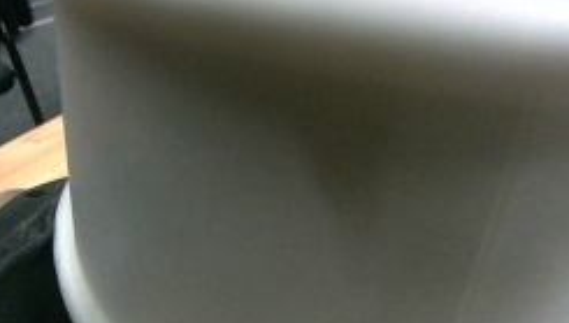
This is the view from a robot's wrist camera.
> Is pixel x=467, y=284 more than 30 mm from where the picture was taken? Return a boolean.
true
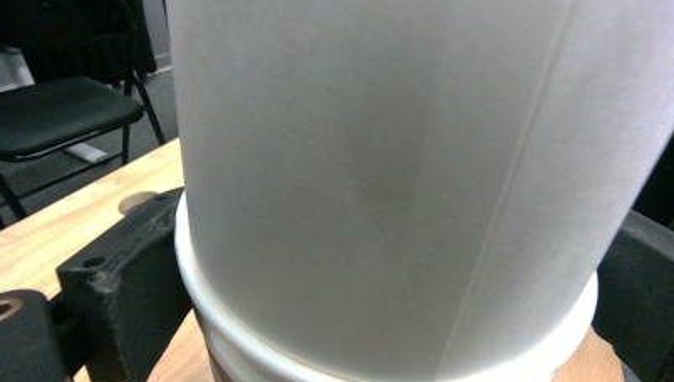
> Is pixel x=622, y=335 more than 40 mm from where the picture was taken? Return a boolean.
true
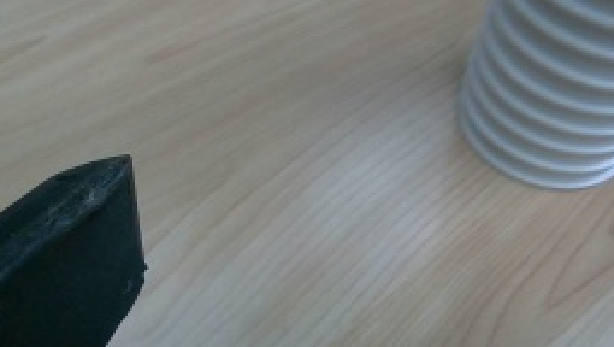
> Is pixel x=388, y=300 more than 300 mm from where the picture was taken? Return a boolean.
false
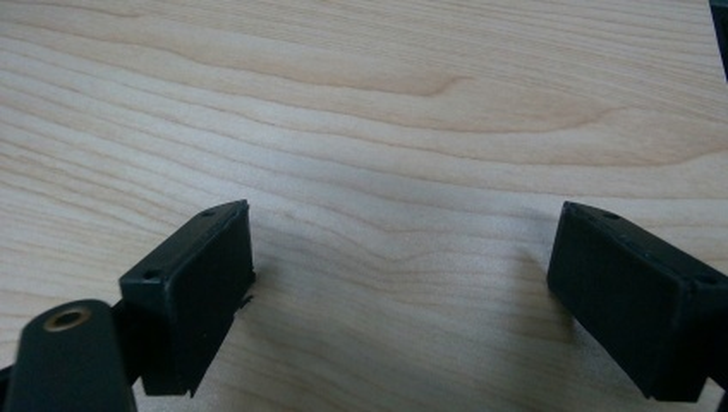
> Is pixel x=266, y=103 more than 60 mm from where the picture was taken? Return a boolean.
true
